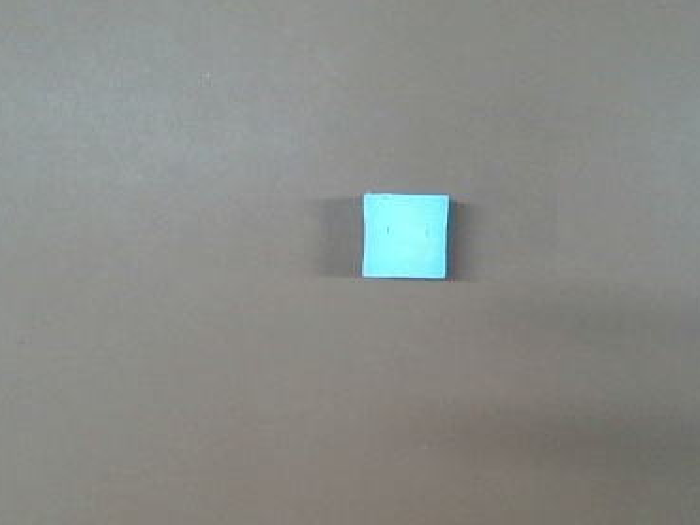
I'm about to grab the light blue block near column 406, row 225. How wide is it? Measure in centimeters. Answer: Just about 6cm.
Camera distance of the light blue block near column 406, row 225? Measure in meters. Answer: 0.53m from the camera.
